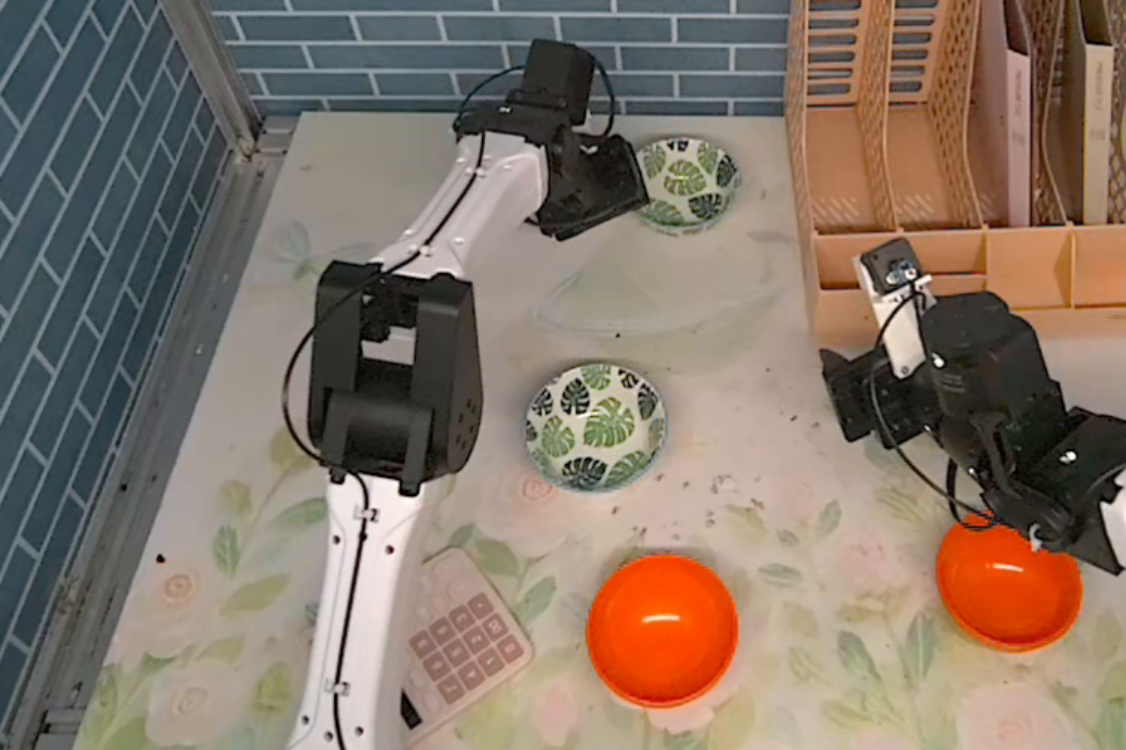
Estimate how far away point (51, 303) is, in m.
0.92
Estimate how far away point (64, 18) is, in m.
0.94
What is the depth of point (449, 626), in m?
0.86
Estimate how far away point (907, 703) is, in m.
0.84
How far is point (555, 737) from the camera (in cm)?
82.4
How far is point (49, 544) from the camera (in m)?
0.92
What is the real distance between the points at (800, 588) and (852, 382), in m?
0.22
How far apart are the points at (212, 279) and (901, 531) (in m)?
0.74
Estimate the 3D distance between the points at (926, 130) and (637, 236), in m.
0.35
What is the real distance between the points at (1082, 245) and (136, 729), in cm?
87.9
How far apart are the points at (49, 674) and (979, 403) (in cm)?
78.7
